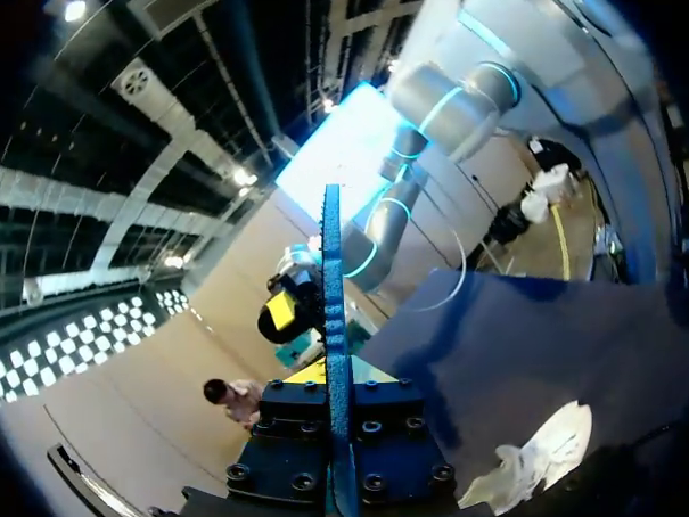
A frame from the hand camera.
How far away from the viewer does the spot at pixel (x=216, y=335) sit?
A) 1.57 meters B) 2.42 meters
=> B)
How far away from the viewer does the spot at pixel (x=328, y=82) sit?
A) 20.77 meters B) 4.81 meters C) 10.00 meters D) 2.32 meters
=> B)
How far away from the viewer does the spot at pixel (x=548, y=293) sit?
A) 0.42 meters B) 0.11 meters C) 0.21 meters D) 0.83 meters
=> A)
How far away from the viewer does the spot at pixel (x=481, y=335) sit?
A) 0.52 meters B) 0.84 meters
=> A)
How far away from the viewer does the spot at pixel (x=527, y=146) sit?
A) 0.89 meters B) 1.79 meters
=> B)
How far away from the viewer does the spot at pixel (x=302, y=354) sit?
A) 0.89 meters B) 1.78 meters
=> B)
